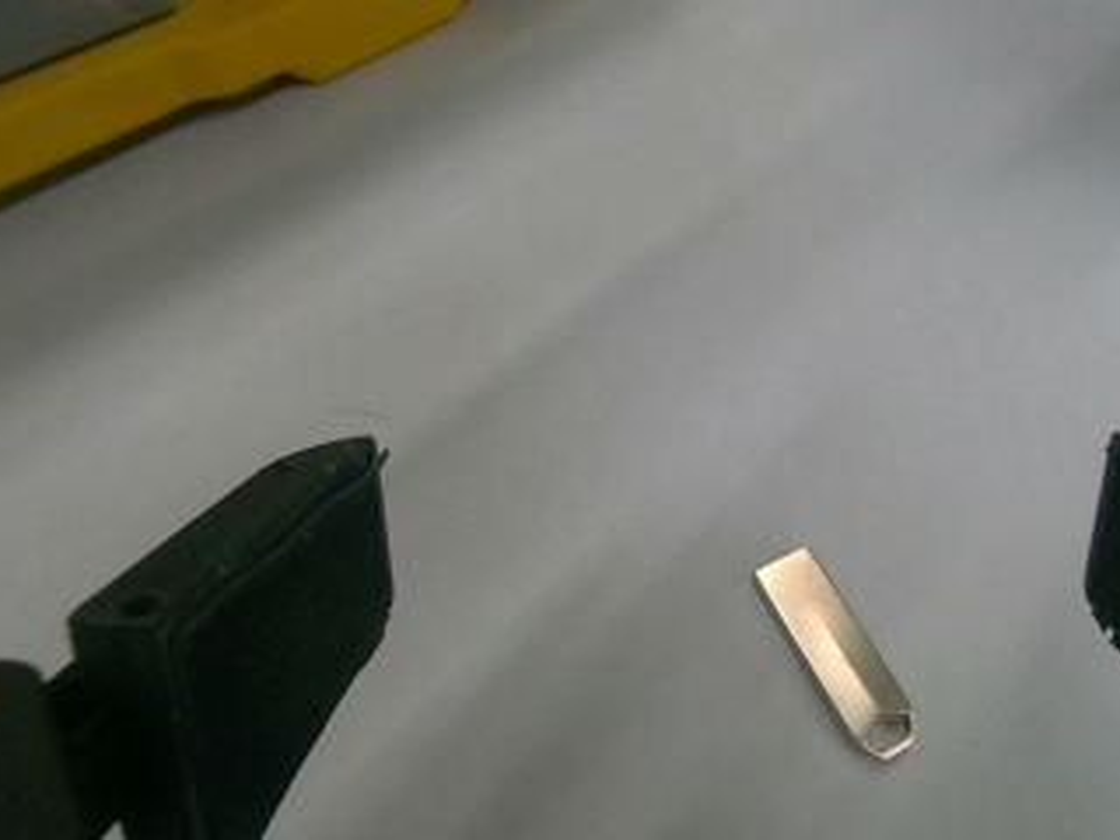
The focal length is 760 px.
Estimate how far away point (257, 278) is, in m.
0.175
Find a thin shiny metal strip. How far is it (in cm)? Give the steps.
Position in the image: (873, 708)
Opposite edges: (780, 557), (899, 755)
Size in the image = sqrt((899 - 780)**2 + (755 - 557)**2) = 231 px
Real size ~ 3.9 cm
Depth = focal length * real size / size in the image = 760 * 3.9 / 231 = 12.8 cm
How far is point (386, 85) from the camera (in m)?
0.215
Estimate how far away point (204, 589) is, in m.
0.061
